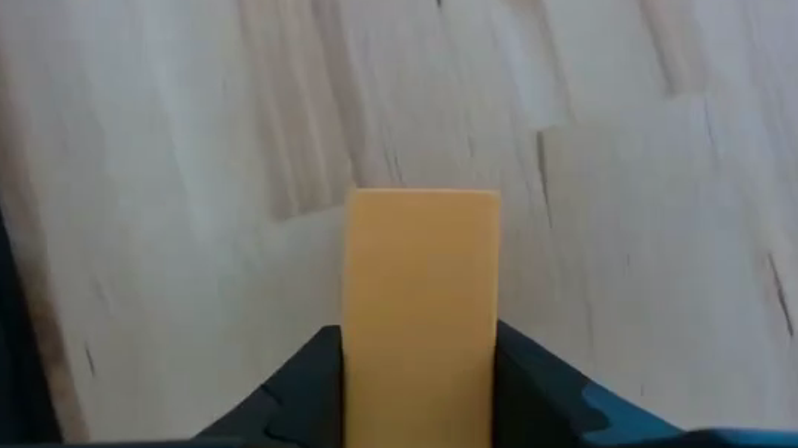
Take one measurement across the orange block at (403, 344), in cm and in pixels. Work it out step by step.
Physical size ≈ 2.9 cm
Endpoints: (343, 342), (493, 347)
Size in pixels = √((493 - 343)² + (347 - 342)²) = 150 px
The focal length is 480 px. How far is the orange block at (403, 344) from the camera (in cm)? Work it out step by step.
Distance from the camera = focal length · physical size / size in pixels = 480 · 2.9 / 150 = 9.3 cm
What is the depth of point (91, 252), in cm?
12.7
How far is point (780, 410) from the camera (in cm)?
11.4
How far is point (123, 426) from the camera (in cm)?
12.9
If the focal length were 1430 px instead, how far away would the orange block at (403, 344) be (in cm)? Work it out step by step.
Distance from the camera = focal length · physical size / size in pixels = 1430 · 2.9 / 150 = 27.6 cm
